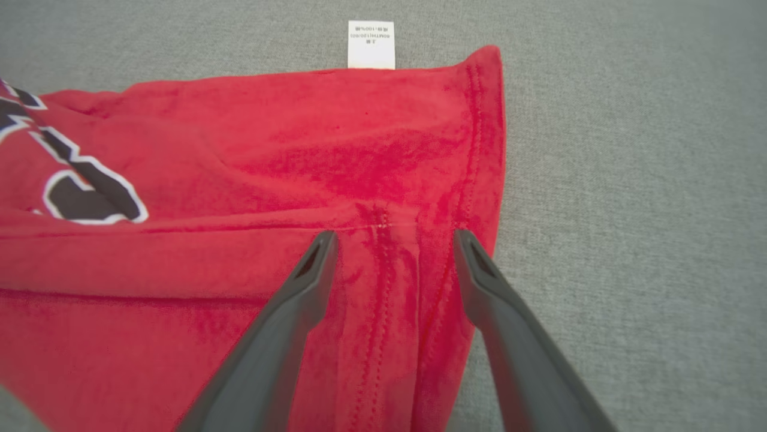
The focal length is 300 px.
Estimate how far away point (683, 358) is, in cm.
10.7
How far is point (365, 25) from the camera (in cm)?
16.7
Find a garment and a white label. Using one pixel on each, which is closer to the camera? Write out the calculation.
Garment: at (239, 180), depth: about 12.9 cm
White label: at (371, 44), depth: about 16.4 cm
Comparison: 12.9 < 16.4
Closer: garment
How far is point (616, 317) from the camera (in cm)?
11.4
